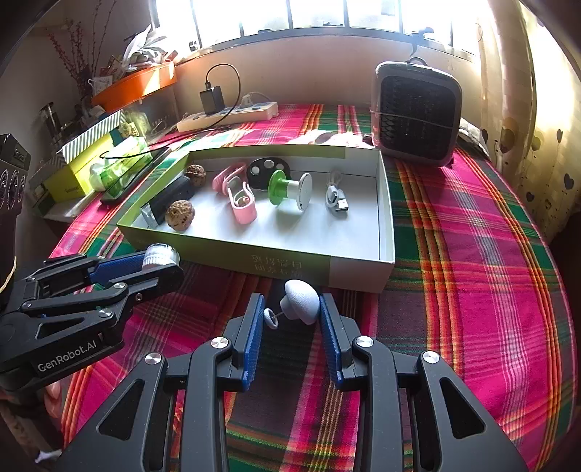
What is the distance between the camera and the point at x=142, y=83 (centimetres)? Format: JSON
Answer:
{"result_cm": 36.8}
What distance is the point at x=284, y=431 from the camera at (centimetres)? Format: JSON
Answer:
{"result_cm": 9.1}
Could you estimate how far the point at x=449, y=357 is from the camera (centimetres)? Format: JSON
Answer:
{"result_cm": 10.2}
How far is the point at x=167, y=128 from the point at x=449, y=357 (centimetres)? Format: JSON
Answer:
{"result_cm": 76.6}
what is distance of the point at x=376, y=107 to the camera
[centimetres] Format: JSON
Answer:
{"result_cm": 22.3}
